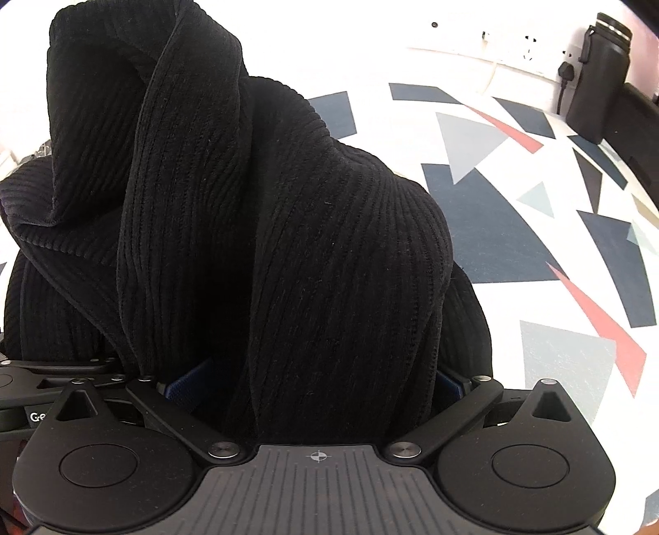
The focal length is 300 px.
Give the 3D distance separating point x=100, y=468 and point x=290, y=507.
0.040 metres
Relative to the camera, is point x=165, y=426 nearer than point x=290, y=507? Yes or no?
no
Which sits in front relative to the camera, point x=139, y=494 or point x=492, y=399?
point x=139, y=494
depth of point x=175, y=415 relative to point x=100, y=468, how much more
0.026 metres
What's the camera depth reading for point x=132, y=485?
0.043 metres
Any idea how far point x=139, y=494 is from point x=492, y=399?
0.092 metres
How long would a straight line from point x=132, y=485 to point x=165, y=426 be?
0.024 metres
